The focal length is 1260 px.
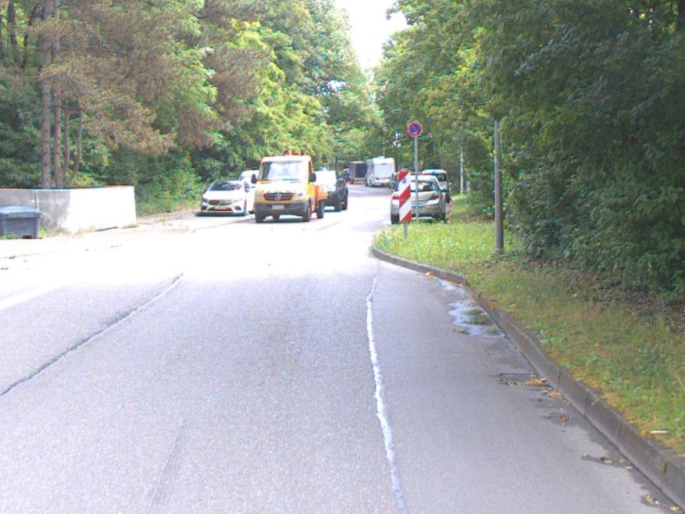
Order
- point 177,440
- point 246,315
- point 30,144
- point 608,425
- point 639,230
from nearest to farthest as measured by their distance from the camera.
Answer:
point 177,440 < point 608,425 < point 639,230 < point 246,315 < point 30,144

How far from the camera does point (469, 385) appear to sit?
31.8 feet

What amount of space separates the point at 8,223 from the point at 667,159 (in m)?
18.8

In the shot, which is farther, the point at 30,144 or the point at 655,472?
the point at 30,144

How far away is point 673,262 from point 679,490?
676cm

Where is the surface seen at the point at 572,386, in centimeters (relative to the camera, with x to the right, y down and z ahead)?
(165, 88, 919)

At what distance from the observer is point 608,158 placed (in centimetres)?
1455

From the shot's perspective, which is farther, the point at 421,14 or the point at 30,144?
the point at 30,144

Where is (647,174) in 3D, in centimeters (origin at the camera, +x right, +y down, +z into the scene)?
(303, -78, 1256)

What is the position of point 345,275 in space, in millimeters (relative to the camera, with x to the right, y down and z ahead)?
(47, 271, 19573)

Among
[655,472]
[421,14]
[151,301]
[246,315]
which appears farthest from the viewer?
[421,14]

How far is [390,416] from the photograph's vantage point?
846cm

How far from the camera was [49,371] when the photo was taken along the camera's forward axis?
10114 millimetres

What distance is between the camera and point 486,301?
49.0ft

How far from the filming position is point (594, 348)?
9.67m

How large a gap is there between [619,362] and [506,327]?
3.88 meters

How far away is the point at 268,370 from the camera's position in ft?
33.3

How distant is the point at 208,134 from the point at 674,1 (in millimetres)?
38463

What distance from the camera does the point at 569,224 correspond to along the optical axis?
58.0 ft

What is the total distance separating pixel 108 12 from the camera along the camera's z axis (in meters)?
35.2

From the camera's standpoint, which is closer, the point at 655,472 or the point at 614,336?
the point at 655,472

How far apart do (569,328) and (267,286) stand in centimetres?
724

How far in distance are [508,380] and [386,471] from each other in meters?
3.46
